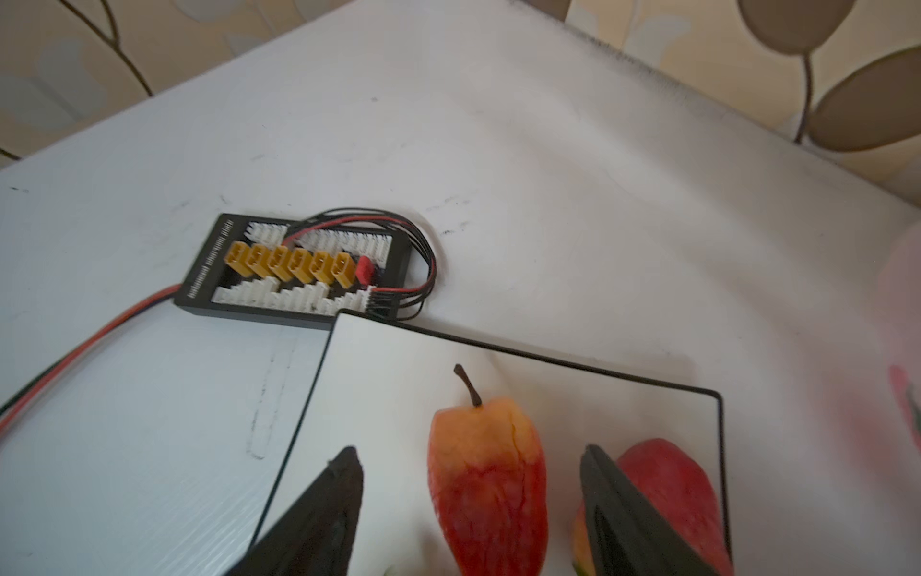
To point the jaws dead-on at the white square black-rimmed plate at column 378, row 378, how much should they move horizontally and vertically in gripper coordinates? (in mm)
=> Left 48 millimeters / down 41 millimeters
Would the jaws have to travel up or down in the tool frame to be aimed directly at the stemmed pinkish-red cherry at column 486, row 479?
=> Down
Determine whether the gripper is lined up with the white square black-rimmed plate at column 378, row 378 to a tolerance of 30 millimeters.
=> No
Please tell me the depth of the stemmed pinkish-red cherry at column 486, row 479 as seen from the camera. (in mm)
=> Around 128 millimeters
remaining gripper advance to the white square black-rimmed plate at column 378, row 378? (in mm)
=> Around 77 millimeters
